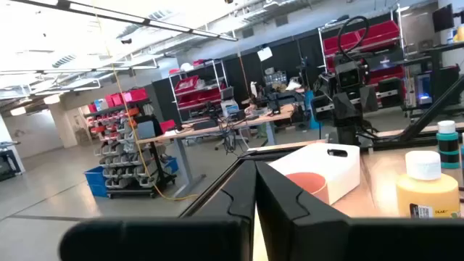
Q1. Give the two-axis move, ignoring depth, that centers the gripper on the cup at [309, 180]. Round it.
A1. Slide 4 inches to the right and 5 inches down.

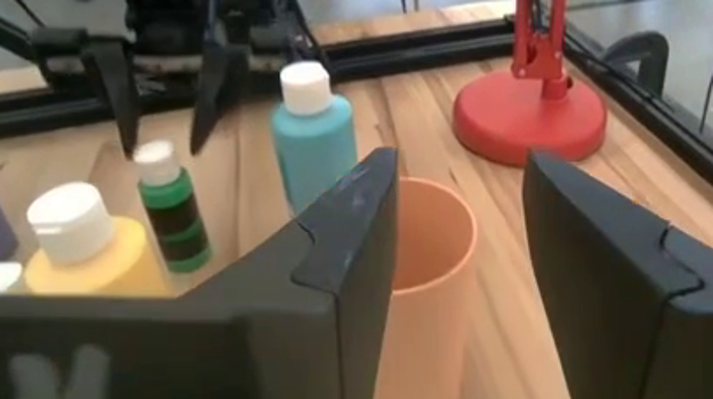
Q2. Give the two-axis move, ignoring depth, that centers the gripper on the white cap at [71, 220]. Round it.
A2. Slide 6 inches to the left and 3 inches down.

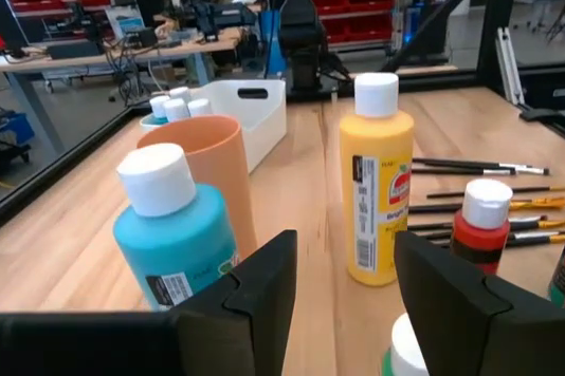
Q3. Give the two-axis move, ignoring depth, that centers the gripper on the white cap at [152, 169]. Round it.
A3. Slide 3 inches to the left and 1 inch up.

